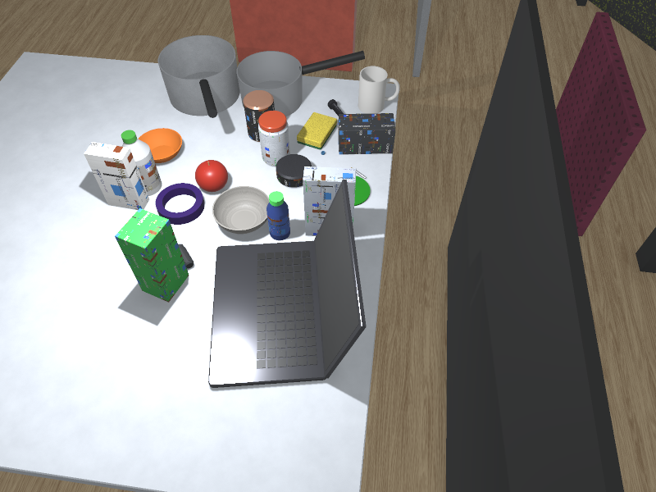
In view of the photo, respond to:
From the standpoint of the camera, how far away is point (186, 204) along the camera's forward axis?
1255 millimetres

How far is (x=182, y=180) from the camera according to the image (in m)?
1.30

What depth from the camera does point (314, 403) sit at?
3.179 feet

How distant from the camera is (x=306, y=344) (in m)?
1.03

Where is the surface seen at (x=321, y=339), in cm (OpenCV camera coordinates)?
(-1.2, 17.8, 103.0)

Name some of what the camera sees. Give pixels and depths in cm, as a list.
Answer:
- box (153, 254): 98.4 cm
- can (292, 170): 127.4 cm
- pot (199, 65): 153.8 cm

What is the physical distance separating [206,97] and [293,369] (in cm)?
68.1

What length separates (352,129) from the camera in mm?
1298

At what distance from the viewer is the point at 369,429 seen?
167.3 centimetres

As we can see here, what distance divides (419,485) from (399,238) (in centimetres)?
91.0

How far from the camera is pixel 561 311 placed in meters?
0.80

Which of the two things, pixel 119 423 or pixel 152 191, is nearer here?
pixel 119 423

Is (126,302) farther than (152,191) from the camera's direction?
No

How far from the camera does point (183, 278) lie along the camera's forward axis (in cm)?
111.6

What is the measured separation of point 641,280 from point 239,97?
159.0 cm

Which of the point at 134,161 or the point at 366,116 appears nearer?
the point at 134,161

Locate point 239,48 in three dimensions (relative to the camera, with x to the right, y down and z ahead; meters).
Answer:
(-0.448, -1.003, 2.759)

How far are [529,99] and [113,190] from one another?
0.91m
